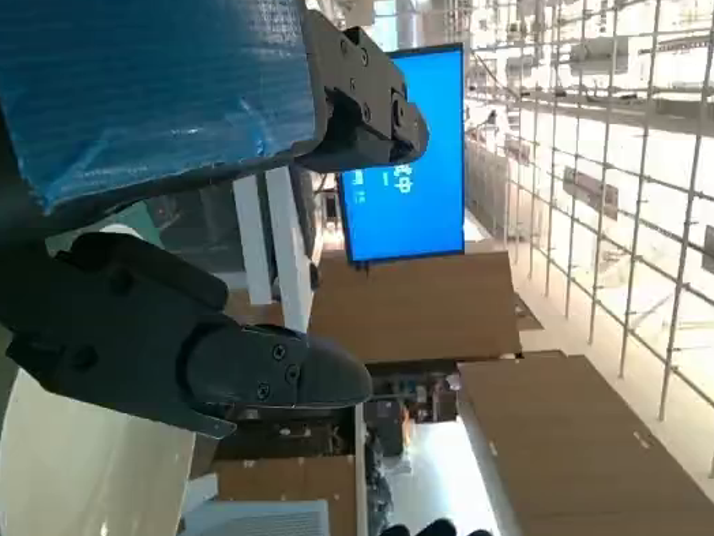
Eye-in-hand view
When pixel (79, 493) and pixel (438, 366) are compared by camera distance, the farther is pixel (438, 366).
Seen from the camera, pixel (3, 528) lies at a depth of 0.7 feet.
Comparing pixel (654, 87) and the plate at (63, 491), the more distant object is pixel (654, 87).
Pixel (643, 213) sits 11.8 feet from the camera.
